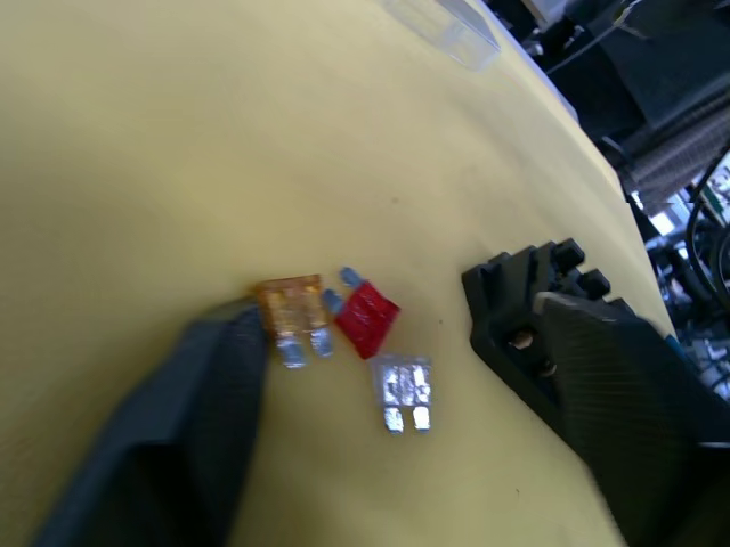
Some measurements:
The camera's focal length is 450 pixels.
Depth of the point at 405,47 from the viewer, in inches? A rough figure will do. 10
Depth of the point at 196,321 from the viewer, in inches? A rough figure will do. 3
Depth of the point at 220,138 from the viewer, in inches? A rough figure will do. 5
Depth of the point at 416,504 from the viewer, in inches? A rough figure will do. 4
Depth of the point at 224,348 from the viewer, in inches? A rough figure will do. 3
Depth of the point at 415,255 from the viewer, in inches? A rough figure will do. 6
